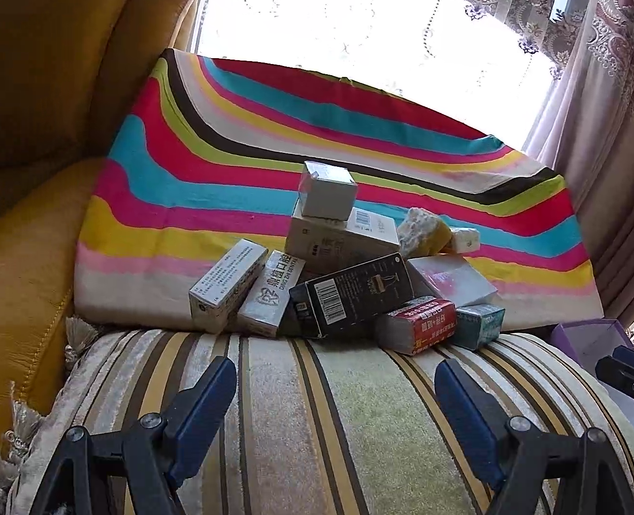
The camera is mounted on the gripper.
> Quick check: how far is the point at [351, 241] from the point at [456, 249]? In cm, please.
Close to 12.0 centimetres.
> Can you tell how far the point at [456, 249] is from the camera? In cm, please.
Roughly 28.6 centimetres from the viewpoint.
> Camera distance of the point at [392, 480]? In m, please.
0.103 metres or so.
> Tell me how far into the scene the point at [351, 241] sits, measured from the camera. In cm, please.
25.2 centimetres from the camera.
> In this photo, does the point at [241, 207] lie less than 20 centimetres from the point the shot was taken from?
No
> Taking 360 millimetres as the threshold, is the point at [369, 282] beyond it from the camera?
No
